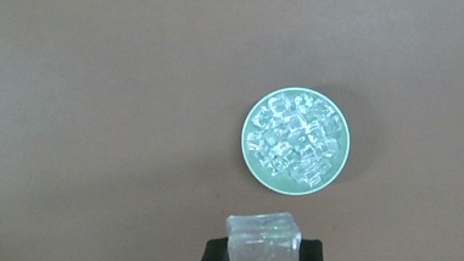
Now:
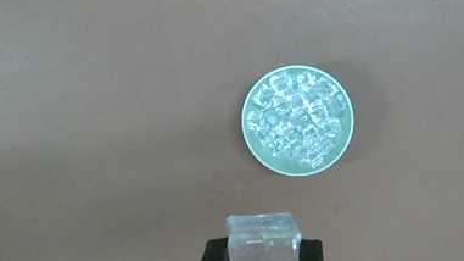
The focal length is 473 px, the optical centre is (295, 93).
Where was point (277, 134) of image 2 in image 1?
[275, 155]
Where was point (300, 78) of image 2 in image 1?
[297, 100]
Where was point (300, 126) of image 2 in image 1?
[298, 146]
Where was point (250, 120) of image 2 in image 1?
[249, 141]
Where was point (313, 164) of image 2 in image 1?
[311, 183]
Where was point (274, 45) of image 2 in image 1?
[273, 69]
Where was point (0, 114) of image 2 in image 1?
[8, 137]
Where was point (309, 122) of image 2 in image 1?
[307, 142]
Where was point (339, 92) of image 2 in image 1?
[335, 113]
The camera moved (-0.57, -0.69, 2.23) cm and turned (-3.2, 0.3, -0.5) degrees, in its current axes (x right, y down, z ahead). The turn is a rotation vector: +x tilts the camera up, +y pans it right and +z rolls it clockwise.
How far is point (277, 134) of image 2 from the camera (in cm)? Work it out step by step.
Match in image 1: (275, 155)
Lens distortion: small
With the camera's turn undone = (275, 155) rotated by (3.2, -0.3, 0.5) degrees = (272, 128)
Parallax in y = 128 - 134 = -6 px, too small to triangulate
Depth by eye ≈ 57.7 cm
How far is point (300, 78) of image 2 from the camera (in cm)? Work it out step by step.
Match in image 1: (297, 100)
Lens distortion: small
With the camera's turn undone = (297, 100) rotated by (3.2, -0.3, 0.5) degrees = (295, 74)
Parallax in x = 295 - 300 = -5 px, too small to triangulate
Depth by eye ≈ 56.5 cm
